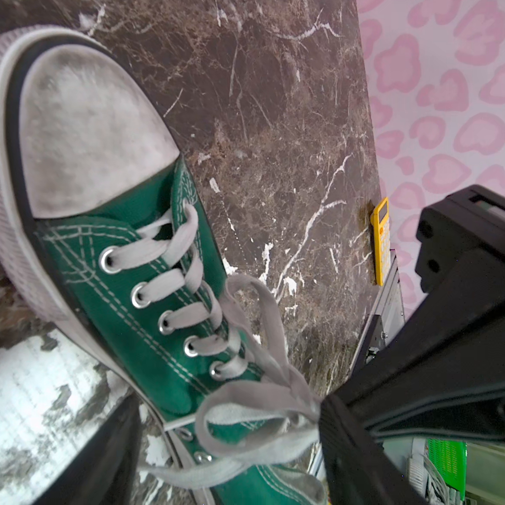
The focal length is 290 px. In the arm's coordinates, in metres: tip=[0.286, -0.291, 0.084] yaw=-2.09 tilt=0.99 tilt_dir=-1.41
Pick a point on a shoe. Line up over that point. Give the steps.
Shoe: at (94, 214)
Where the gripper would land: (153, 385)
Offset right in the image ≈ -0.029 m
Offset up in the image ≈ 0.062 m
Image right, in the arm's axes = (cos(yaw), sin(yaw)) = (cos(-2.09), sin(-2.09)) = (-0.496, -0.868)
Image up, in the arm's axes = (-sin(yaw), cos(yaw)) = (0.868, -0.496)
Move = offset right · image right + offset up · image up = -0.029 · (-0.496, -0.868) + 0.062 · (0.868, -0.496) = (0.068, -0.006) m
Goal = tip + move = (0.286, -0.291) + (0.068, -0.006) = (0.354, -0.297) m
Distance to move = √(0.068² + (-0.006)²) = 0.068 m
Lined up to begin with (within 0.02 m)? 0.068 ≥ 0.02, so no
